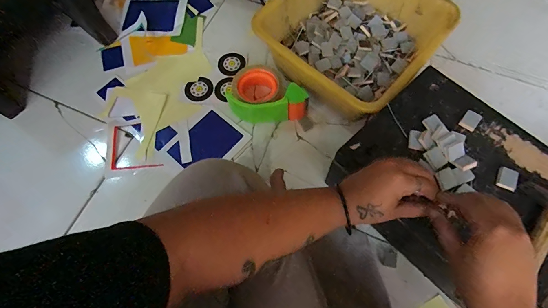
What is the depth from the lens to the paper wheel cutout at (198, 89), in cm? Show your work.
Edge pixels: (184, 89), (213, 89)
True size parallel to the image plane ≈ 5.9 cm
Size in the image = 213 - 184 = 29 px
Focal length ≈ 310 px
Distance from the camera = focal length * true size / size in the image = 310 * 5.9 / 29 = 63.1 cm
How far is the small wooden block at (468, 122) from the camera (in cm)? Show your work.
Edge pixels: (476, 112), (464, 129)
True size parallel to the image plane ≈ 2.7 cm
Size in the image = sqrt((476 - 464)^2 + (129 - 112)^2) = 21 px
Distance from the camera = focal length * true size / size in the image = 310 * 2.7 / 21 = 39.9 cm
